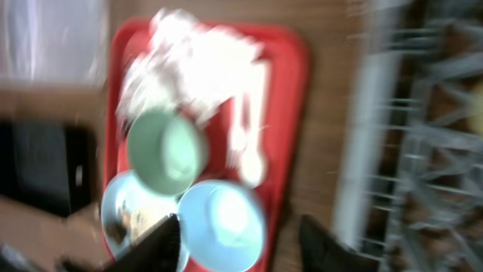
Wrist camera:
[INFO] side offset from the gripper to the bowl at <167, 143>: left by 11.1 cm
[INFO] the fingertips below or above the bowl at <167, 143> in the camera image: below
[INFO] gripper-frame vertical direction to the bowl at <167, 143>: down
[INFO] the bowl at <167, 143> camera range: 37.0 cm
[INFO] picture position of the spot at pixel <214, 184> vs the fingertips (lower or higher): higher
